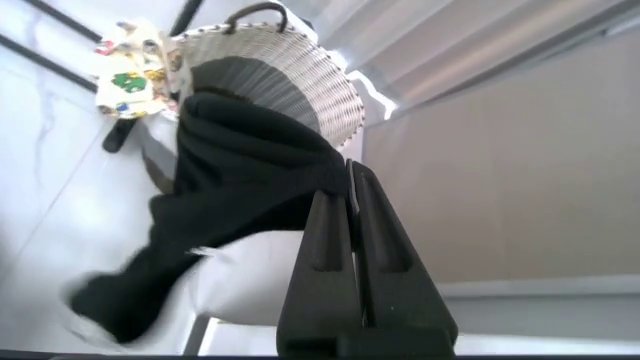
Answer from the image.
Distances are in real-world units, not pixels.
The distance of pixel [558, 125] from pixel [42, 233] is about 143.0 cm.
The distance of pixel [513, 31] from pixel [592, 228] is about 74.0 cm.
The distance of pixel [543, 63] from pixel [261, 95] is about 100.4 cm.
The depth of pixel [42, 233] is 70.2 cm.
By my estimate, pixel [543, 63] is 113.9 cm from the camera.
